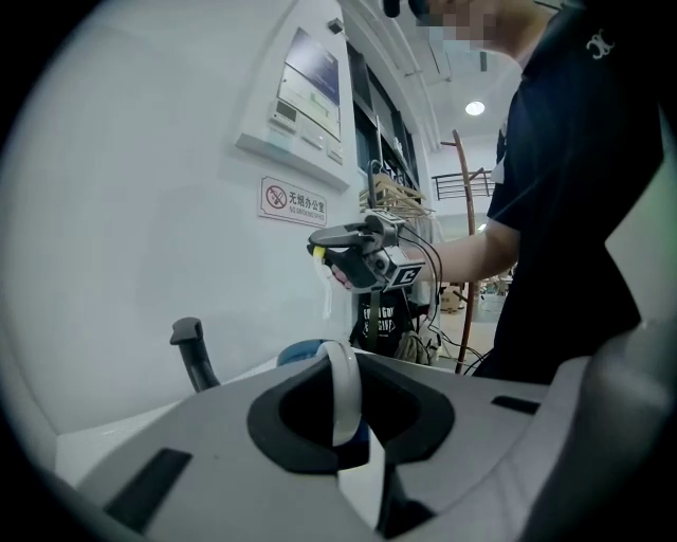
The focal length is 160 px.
Operator: Give me the range from the camera to the point at (269, 285). I need it in centimetres. Just the number.
Robot: 38.2
Operator: The point at (455, 174) is less than 100 centimeters from camera, true? Yes or no?
Robot: No.
Operator: At what distance from the camera does the point at (321, 160) appear (centimetres)? Just the number.
Robot: 44.8
Operator: Which is further off, the point at (399, 351) or the point at (285, 339)?
Robot: point at (399, 351)
Operator: Tell me the distance from the viewpoint to the point at (305, 137). I need it in centimetres. Just the number.
Robot: 38.4
Operator: Report the depth value at the point at (339, 194). I need it in centimetres. Just the number.
Robot: 60.7
Operator: If you stretched a string from the point at (455, 174) straight to the point at (399, 351), how long would it be (centimetres)? Just the number.
Robot: 475.8
